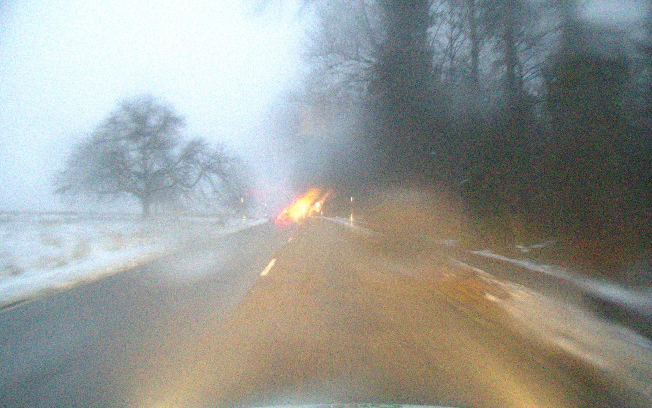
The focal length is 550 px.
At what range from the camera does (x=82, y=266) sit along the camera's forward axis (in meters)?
14.6

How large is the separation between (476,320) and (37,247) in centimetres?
1561

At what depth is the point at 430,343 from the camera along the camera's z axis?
251 inches

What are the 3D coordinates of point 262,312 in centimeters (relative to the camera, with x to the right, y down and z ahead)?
(-103, 158, 818)

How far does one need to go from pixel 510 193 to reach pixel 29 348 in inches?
615

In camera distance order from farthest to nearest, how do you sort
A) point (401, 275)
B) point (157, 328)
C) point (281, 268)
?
point (281, 268), point (401, 275), point (157, 328)

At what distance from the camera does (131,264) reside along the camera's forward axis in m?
14.3

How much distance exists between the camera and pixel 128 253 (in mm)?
17715

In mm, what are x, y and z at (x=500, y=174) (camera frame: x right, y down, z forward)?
(6688, -994, 21680)

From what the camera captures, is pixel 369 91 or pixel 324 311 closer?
pixel 324 311

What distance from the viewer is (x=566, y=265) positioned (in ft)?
43.2

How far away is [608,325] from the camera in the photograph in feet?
23.5

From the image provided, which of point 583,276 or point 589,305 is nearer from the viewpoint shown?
point 589,305

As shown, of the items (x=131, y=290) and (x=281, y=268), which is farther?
(x=281, y=268)

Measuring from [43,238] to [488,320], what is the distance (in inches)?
746

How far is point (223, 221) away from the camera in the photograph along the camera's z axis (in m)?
47.2

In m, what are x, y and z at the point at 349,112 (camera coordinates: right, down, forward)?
(0.96, -4.45, 29.13)

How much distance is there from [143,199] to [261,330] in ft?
133

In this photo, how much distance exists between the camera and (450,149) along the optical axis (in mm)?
26133

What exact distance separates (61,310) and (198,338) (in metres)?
3.28

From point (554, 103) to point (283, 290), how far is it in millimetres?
9490

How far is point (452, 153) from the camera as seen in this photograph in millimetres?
27666

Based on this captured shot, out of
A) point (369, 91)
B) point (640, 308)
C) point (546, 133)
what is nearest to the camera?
point (640, 308)
